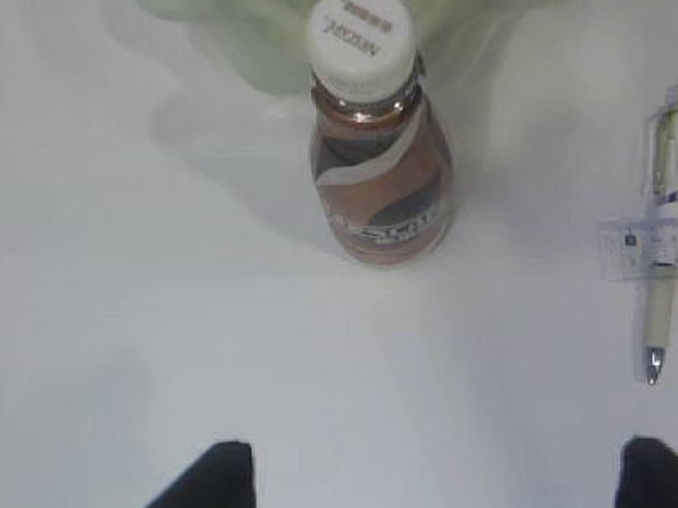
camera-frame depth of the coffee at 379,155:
28.7 centimetres
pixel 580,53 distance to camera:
42.0 centimetres
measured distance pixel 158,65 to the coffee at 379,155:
19.8 centimetres
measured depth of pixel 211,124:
42.8 centimetres
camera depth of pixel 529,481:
35.9 centimetres
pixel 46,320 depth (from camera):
40.6 centimetres
